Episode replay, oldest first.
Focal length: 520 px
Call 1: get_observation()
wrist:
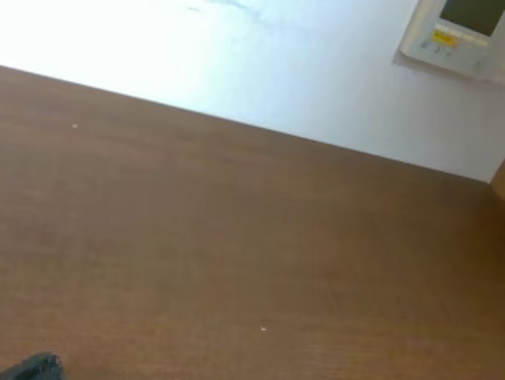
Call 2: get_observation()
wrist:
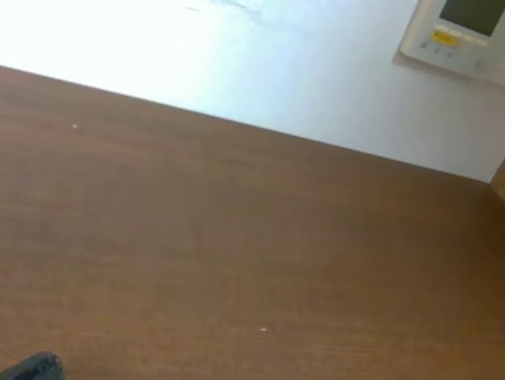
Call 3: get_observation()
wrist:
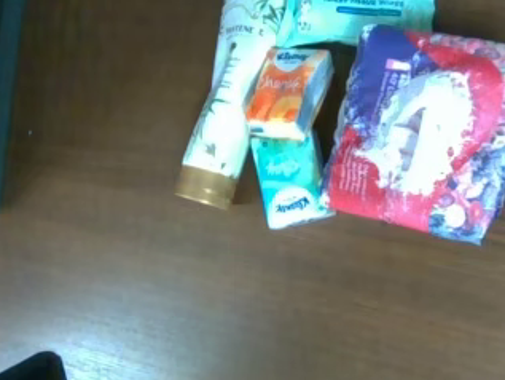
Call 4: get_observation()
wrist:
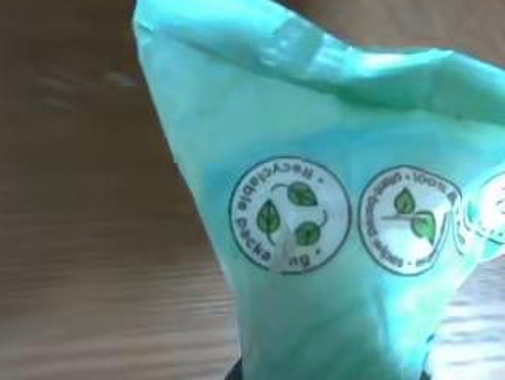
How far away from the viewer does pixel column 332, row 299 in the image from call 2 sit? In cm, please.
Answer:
Depth: 40.6 centimeters.
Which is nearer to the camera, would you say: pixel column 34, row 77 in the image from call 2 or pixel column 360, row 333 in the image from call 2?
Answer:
Pixel column 360, row 333 in the image from call 2, it seems.
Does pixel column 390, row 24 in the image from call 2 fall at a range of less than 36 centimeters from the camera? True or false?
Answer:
False.
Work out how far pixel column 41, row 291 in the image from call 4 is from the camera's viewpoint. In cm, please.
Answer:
Somewhere near 13.3 centimeters.
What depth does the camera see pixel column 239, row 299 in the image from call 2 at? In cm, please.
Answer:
Approximately 37.5 centimeters.
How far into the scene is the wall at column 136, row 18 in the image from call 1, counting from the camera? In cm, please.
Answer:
Looks like 56.8 centimeters.
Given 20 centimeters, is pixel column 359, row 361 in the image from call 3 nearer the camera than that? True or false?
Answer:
False.
